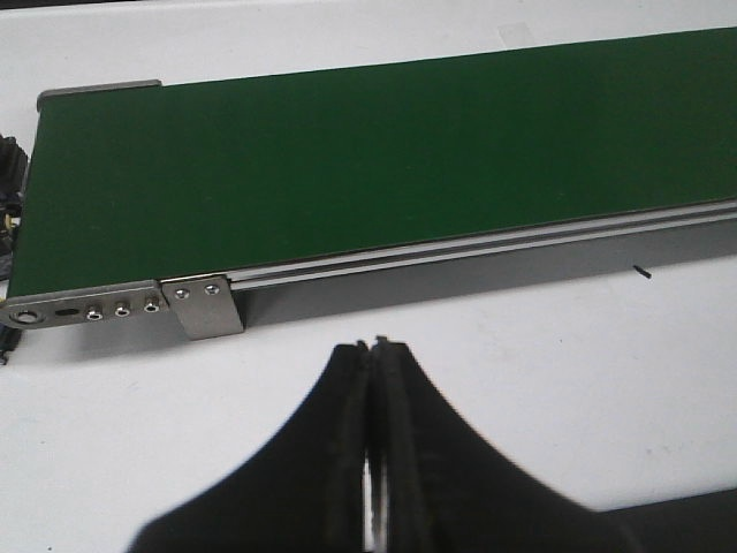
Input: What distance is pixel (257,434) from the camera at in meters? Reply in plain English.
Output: The z-distance from the camera to pixel (257,434) is 0.33 meters.
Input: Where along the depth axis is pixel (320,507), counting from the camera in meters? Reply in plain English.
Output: The camera depth at pixel (320,507) is 0.06 meters.
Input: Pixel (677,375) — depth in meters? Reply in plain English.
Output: The camera is separated from pixel (677,375) by 0.35 meters.
